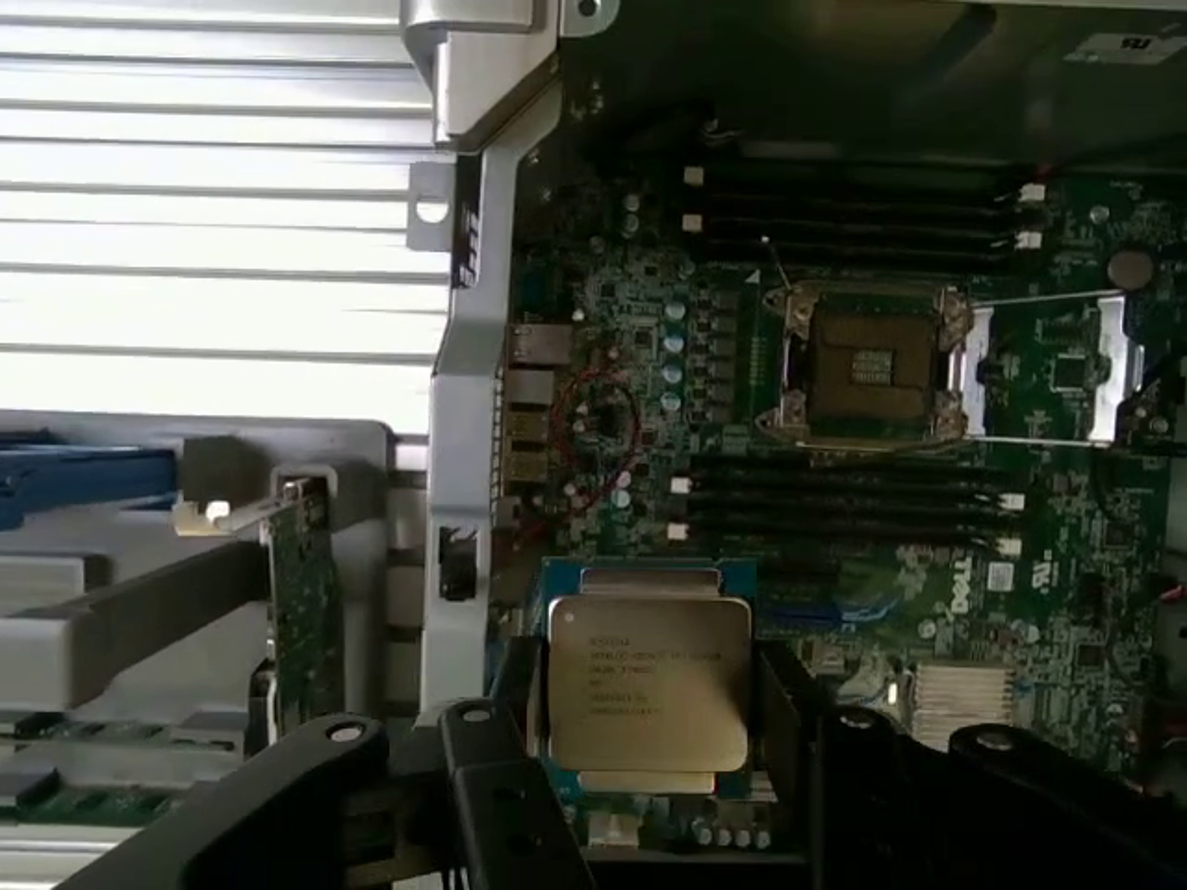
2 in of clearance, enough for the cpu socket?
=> nope
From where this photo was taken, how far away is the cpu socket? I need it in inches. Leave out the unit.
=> 13.2
